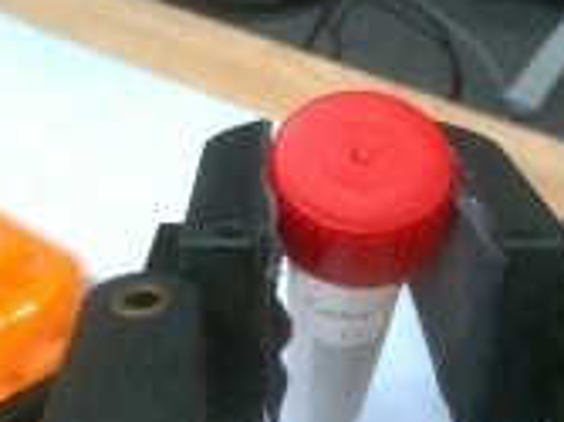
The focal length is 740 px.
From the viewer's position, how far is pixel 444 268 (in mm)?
89

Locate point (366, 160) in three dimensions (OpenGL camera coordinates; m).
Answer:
(0.010, 0.006, -0.087)

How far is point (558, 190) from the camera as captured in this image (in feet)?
1.31

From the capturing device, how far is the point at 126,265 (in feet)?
1.09

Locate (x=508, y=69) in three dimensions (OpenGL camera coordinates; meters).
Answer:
(0.485, 0.306, -1.559)

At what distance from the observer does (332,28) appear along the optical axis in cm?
166.6

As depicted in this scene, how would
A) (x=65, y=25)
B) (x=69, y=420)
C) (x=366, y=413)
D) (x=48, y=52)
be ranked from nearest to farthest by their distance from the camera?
(x=69, y=420), (x=366, y=413), (x=48, y=52), (x=65, y=25)

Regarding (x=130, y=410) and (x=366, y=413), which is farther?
(x=366, y=413)

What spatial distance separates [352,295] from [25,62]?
0.40 meters

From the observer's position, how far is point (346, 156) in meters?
0.09

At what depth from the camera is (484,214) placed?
0.08m

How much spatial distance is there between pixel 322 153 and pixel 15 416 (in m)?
0.04

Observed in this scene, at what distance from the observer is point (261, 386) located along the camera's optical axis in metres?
0.08

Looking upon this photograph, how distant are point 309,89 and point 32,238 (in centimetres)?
23.4

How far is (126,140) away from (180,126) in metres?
0.03

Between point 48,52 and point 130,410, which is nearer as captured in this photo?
point 130,410

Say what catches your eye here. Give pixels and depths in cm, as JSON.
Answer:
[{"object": "red-capped tube", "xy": [359, 251], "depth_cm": 8.4}]

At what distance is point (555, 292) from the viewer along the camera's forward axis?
2.93 inches
